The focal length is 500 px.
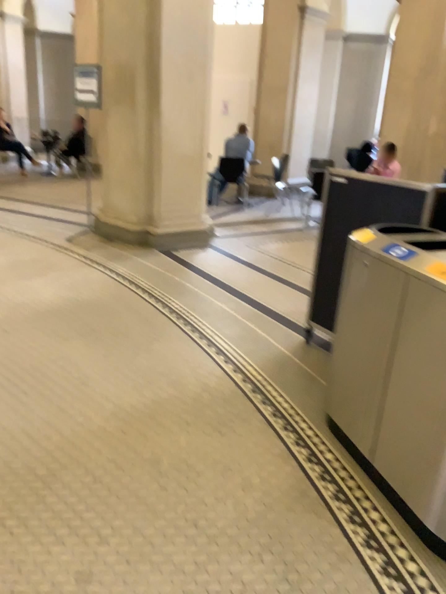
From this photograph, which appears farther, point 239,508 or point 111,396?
point 111,396

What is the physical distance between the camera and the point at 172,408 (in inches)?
104

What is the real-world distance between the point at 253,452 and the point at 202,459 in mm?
248

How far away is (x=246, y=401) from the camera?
2.76m

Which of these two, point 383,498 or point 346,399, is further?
point 346,399

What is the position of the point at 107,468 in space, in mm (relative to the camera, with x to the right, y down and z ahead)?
(-509, 755, 2172)

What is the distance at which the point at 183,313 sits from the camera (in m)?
3.87

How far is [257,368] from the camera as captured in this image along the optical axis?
3119 mm

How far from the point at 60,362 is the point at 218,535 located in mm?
1589

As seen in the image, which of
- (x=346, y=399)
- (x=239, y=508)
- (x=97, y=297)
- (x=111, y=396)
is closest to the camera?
(x=239, y=508)

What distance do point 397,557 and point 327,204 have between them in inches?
78.6

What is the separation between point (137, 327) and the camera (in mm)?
3582

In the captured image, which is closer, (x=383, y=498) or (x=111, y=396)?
(x=383, y=498)

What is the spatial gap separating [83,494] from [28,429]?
1.78 feet

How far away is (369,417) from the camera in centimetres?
216

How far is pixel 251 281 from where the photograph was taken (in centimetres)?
466

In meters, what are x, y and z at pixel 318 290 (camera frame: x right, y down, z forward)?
(0.63, -0.03, 3.32)

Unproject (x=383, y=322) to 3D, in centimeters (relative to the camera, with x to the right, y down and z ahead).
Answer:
(64, 11, 200)

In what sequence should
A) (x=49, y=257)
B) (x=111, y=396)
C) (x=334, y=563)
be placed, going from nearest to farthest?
(x=334, y=563), (x=111, y=396), (x=49, y=257)

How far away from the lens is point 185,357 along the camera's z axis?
10.5 feet

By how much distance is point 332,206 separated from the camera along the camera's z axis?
307 centimetres

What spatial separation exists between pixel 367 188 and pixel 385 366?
4.06 ft

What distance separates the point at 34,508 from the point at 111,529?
0.33m
